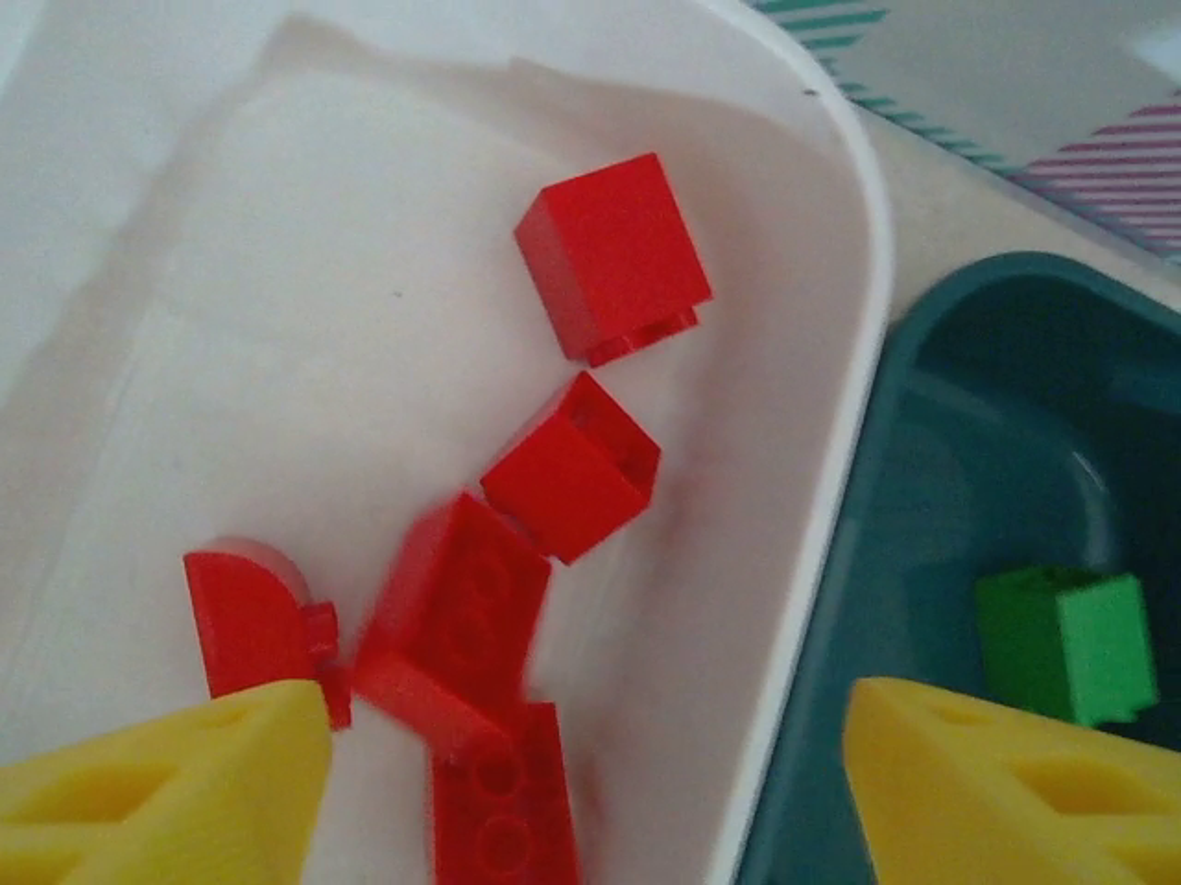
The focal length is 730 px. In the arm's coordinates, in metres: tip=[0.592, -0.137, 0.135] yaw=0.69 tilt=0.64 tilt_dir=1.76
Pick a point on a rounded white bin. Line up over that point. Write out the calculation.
Rounded white bin: at (858, 353)
Where the gripper would land: (479, 636)
Gap right in the picture ≈ 0.073 m
Gap up in the picture ≈ 0.060 m
Picture right, in the arm's axes = (cos(yaw), sin(yaw)) = (cos(0.69), sin(0.69)) = (0.771, 0.637)
Picture up, in the arm's axes = (-sin(yaw), cos(yaw)) = (-0.637, 0.771)
Move = gap right · picture right + gap up · picture up = 0.073 · (0.771, 0.637) + 0.060 · (-0.637, 0.771) = (0.018, 0.093) m
Goal = tip + move = (0.592, -0.137) + (0.018, 0.093) = (0.610, -0.044) m
Distance to move = √(0.018² + 0.093²) = 0.095 m
Lined up to begin with (within 0.02 m)? 0.095 ≥ 0.02, so no
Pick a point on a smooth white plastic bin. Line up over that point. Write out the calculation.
Smooth white plastic bin: at (799, 461)
Where the gripper would land: (479, 636)
Gap right in the picture ≈ 0.065 m
Gap up in the picture ≈ 0.037 m
Picture right, in the arm's axes = (cos(yaw), sin(yaw)) = (cos(0.69), sin(0.69)) = (0.771, 0.637)
Picture up, in the arm's axes = (-sin(yaw), cos(yaw)) = (-0.637, 0.771)
Move = gap right · picture right + gap up · picture up = 0.065 · (0.771, 0.637) + 0.037 · (-0.637, 0.771) = (0.027, 0.070) m
Goal = tip + move = (0.592, -0.137) + (0.027, 0.070) = (0.619, -0.067) m
Distance to move = √(0.027² + 0.070²) = 0.075 m
Lined up to begin with (within 0.02 m)? 0.075 ≥ 0.02, so no
